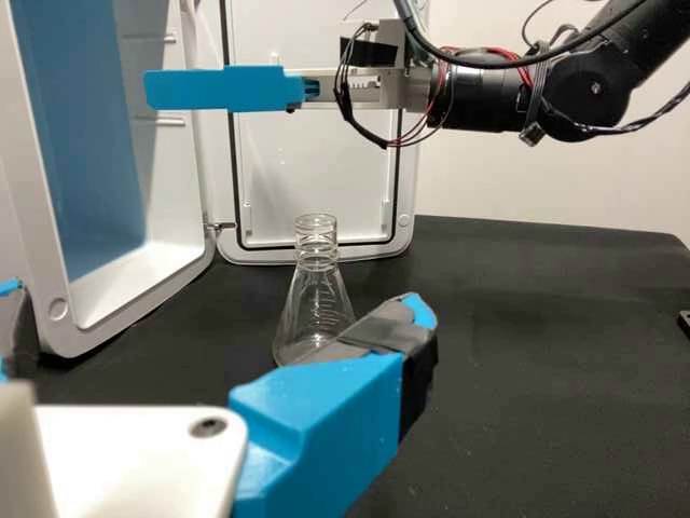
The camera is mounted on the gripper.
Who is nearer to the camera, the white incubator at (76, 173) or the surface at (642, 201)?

When the white incubator at (76, 173) and the surface at (642, 201) are compared by distance to the camera, the closer is the white incubator at (76, 173).

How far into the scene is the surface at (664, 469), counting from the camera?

The surface at (664, 469) appears at a camera distance of 32.1cm.

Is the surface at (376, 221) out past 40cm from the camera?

yes

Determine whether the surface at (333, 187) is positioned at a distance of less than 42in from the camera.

yes

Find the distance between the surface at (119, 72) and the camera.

The distance from the camera to the surface at (119, 72) is 54.2cm.

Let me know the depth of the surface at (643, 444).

Looking through the camera, the surface at (643, 444) is about 34.2cm away.

